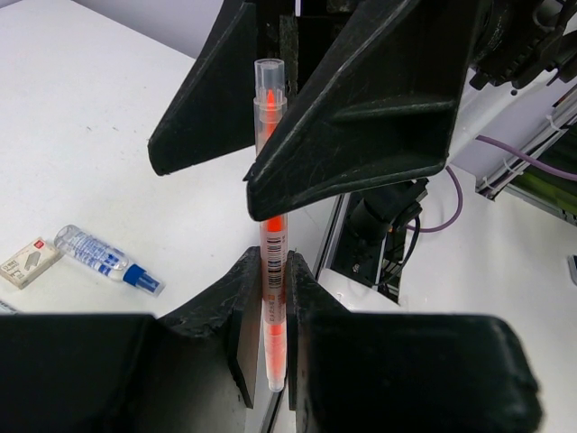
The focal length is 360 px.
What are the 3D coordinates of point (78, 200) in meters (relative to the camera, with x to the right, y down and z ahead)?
(-0.277, -0.025, 0.465)

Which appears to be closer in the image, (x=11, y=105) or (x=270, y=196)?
(x=270, y=196)

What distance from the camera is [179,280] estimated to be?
0.445 metres

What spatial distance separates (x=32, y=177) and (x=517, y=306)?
0.774 meters

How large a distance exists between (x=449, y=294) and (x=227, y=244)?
14.39 inches

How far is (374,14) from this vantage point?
0.322ft

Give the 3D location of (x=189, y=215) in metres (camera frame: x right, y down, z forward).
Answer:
(-0.141, -0.007, 0.505)

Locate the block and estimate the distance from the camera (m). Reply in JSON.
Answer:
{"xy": [25, 262], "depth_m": 0.387}

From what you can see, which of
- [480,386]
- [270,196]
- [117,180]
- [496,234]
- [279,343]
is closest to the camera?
[480,386]

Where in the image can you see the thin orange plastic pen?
[268,135]

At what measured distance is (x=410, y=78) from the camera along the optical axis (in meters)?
0.122

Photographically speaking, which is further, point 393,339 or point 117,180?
point 117,180

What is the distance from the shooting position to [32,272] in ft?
1.260

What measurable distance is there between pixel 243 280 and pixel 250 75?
0.084 m

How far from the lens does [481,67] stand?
22.9cm

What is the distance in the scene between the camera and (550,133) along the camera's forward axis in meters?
0.630

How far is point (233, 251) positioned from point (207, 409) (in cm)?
43.3

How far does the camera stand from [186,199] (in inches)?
20.42

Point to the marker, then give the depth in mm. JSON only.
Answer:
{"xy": [274, 262], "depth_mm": 132}

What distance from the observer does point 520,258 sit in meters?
0.680
